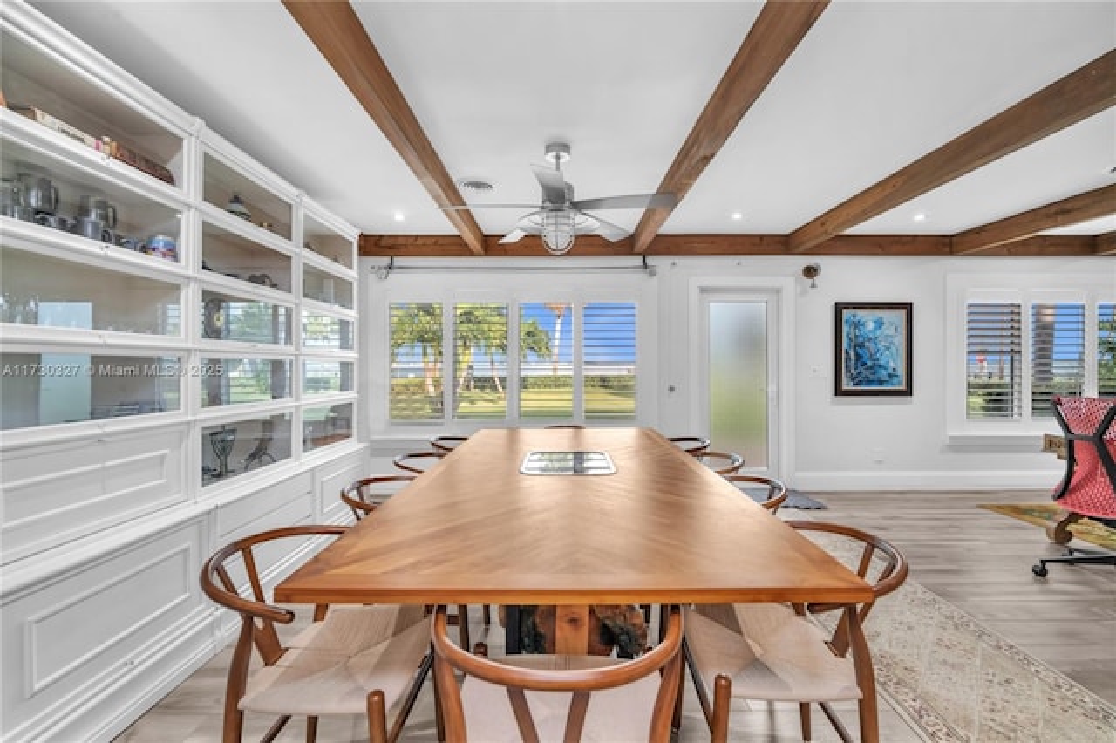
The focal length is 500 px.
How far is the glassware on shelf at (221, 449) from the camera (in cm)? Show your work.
Opposite edges: (224, 426), (216, 477)
Physical size ≈ 25.8 cm
Size in the image = sqrt((224 - 216)^2 + (477 - 426)^2) = 52 px
Depth = focal length * physical size / size in the image = 500 * 25.8 / 52 = 248.1 cm
